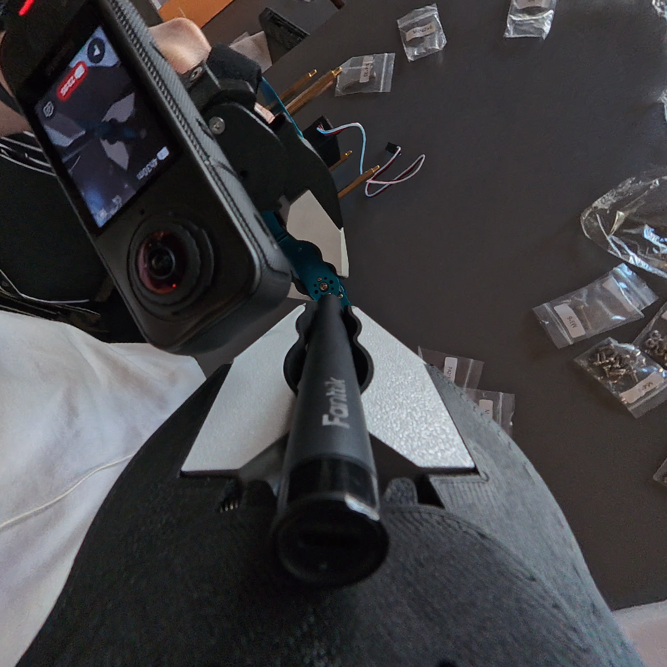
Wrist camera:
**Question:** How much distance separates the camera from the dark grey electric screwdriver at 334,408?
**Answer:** 65 mm

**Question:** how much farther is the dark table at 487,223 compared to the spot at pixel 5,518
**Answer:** 107 mm

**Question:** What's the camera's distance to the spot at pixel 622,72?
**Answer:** 256 mm

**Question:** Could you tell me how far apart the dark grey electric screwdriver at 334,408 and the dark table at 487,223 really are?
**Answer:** 278 mm

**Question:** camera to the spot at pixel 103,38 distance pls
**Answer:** 75 mm

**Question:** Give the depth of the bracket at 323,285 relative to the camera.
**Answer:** 222 mm

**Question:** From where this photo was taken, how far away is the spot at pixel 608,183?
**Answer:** 249 mm

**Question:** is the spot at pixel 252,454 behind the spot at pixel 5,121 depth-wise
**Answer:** no

